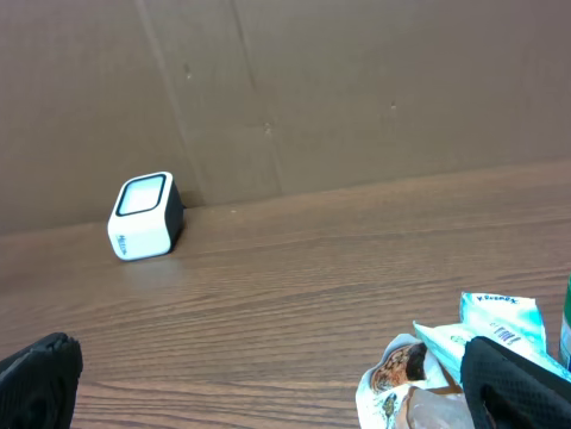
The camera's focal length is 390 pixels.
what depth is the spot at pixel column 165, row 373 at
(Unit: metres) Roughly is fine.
0.35 metres.
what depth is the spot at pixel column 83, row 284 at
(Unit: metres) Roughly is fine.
0.54 metres.
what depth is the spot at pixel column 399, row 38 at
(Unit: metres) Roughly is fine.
0.52 metres.
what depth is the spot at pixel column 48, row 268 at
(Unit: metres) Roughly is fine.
0.62 metres.
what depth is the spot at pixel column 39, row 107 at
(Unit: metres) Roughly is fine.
0.68 metres.
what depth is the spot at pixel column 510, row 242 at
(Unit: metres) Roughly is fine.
0.40 metres.
